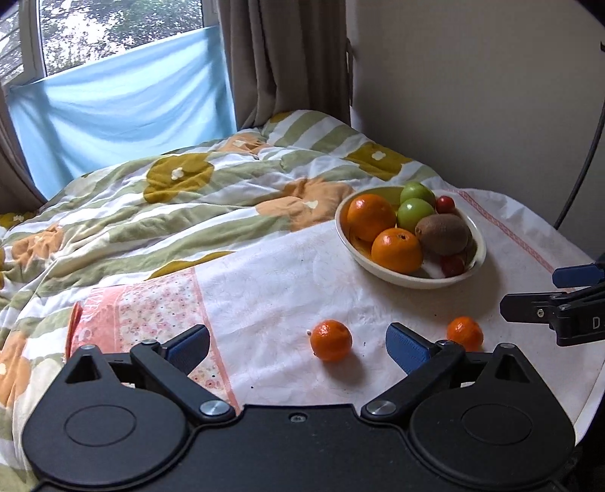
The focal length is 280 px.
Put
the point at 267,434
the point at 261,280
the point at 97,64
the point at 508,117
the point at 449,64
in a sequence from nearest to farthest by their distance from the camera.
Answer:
1. the point at 267,434
2. the point at 261,280
3. the point at 508,117
4. the point at 449,64
5. the point at 97,64

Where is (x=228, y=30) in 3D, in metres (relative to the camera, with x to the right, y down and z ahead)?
(-0.303, -1.013, 0.894)

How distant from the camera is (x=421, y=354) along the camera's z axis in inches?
3.96

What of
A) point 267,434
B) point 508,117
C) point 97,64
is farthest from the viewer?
point 97,64

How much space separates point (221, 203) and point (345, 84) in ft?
3.281

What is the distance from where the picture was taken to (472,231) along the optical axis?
334 millimetres

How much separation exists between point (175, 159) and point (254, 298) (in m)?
0.820

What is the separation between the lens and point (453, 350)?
0.089 m

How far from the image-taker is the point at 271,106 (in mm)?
1135

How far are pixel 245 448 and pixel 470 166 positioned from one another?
1.136 meters

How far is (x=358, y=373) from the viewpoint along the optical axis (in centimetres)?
23.7

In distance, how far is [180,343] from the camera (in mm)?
114

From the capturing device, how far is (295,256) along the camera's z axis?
1.159 ft

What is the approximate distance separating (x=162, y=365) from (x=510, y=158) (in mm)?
1057

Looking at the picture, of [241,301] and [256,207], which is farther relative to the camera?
[256,207]

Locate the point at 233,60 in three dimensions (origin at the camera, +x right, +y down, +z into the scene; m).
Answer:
(-0.284, -0.892, 0.989)

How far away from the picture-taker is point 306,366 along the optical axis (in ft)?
0.804

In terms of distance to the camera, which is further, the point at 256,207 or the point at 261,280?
the point at 256,207

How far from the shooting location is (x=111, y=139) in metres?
1.102

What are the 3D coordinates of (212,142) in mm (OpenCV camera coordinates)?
(-396, -555, 1177)

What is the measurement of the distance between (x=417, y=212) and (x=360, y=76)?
1.254m

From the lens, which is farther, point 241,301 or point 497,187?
point 497,187

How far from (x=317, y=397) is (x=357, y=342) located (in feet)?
0.221
